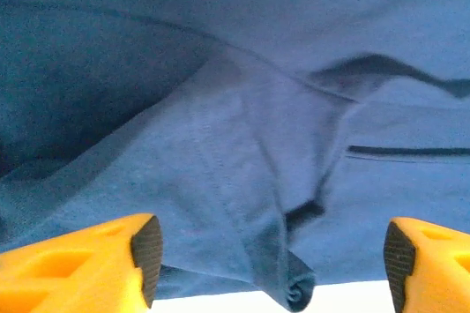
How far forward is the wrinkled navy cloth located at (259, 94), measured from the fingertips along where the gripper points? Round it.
That'd be 9 cm.
